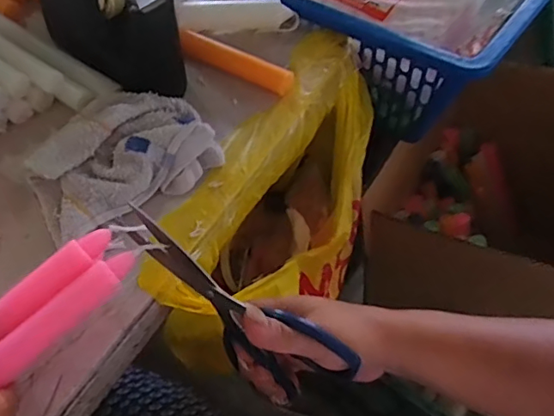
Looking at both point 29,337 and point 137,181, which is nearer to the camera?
point 29,337

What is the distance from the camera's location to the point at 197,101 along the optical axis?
505mm

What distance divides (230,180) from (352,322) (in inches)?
6.70

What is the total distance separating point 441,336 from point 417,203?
47.7 cm

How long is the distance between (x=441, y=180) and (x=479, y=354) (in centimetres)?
58.1

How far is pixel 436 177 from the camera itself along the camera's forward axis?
0.903 meters

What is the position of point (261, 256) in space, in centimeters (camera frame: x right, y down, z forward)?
(-2.0, 6.0, 64.3)

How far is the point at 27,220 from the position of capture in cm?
41.1

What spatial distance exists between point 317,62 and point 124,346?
338 mm

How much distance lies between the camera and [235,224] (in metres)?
0.463

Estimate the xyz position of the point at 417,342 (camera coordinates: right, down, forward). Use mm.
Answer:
(92, 89, 352)

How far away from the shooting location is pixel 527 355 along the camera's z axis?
354mm

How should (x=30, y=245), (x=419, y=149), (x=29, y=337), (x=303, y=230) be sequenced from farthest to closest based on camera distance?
(x=419, y=149)
(x=303, y=230)
(x=30, y=245)
(x=29, y=337)

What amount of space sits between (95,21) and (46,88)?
75 millimetres

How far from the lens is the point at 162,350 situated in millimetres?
680

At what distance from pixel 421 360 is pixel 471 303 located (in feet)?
1.136

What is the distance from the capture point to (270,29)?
0.566 metres

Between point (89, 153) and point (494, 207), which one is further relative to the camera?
point (494, 207)

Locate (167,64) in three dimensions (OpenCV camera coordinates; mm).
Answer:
(-102, -132, 476)

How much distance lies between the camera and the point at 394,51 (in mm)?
560

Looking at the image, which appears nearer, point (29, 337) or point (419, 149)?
point (29, 337)

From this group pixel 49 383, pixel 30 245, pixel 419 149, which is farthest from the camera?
pixel 419 149

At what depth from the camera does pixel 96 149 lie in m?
0.423
